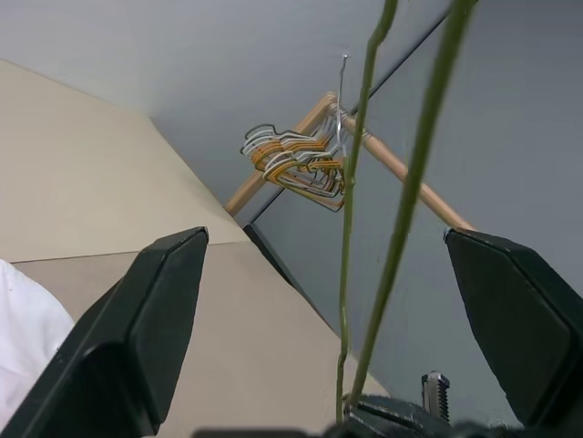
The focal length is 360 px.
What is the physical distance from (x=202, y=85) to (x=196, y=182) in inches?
9.42

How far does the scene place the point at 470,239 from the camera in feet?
0.308

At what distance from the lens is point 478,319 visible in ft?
0.294

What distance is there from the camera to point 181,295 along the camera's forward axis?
82 mm

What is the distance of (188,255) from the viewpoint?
8.8 cm

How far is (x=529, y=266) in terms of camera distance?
0.073 m

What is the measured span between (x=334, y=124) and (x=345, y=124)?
0.079 ft

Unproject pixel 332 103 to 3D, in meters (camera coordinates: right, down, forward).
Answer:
(0.083, -0.238, 0.710)

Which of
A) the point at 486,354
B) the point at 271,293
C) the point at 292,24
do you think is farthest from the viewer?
the point at 292,24

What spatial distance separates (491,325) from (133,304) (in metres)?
0.079

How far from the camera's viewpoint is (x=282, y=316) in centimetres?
56.3

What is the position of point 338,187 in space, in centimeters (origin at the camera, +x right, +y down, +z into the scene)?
(10.8, -8.0, 80.7)

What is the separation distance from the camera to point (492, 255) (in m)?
0.083

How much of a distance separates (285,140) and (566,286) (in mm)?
640

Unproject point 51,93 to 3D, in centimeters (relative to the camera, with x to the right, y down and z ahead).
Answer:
(-37.5, -20.5, 55.5)

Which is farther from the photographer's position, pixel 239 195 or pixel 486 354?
pixel 239 195

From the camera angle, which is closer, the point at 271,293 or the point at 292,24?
the point at 271,293

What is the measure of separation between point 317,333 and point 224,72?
605 millimetres

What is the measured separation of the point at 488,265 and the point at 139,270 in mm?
79

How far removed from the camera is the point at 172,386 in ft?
0.251

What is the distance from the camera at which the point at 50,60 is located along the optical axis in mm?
546

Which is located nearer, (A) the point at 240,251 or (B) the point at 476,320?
(B) the point at 476,320

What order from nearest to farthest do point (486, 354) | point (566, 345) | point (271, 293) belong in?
point (566, 345)
point (486, 354)
point (271, 293)
